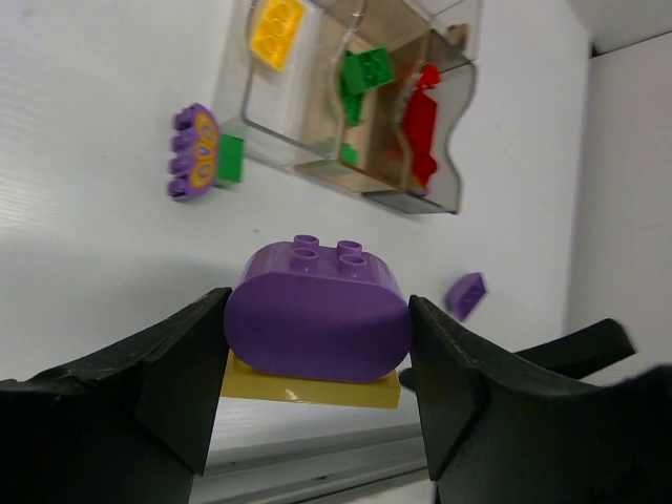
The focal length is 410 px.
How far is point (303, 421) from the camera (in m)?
0.37
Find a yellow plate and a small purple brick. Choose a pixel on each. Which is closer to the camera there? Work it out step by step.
Yellow plate: pixel (314, 389), depth ≈ 14.1 cm
Small purple brick: pixel (465, 294), depth ≈ 49.6 cm
Comparison: 14.1 < 49.6
Closer: yellow plate
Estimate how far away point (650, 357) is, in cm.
66.8
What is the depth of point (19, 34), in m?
0.24
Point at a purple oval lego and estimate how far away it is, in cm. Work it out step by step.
Location: (318, 315)
Edge pixels: (228, 299), (409, 317)
Apparent size = sqrt((409 - 228)^2 + (317 - 299)^2) = 182 px
Actual size ≈ 5.7 cm
Depth = focal length * actual size / apparent size = 410 * 5.7 / 182 = 12.8 cm
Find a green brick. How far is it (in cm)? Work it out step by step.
Location: (231, 160)
Edge pixels: (229, 182), (232, 135)
Apparent size = sqrt((232 - 229)^2 + (182 - 135)^2) = 47 px
Actual size ≈ 3.3 cm
Depth = focal length * actual size / apparent size = 410 * 3.3 / 47 = 28.8 cm
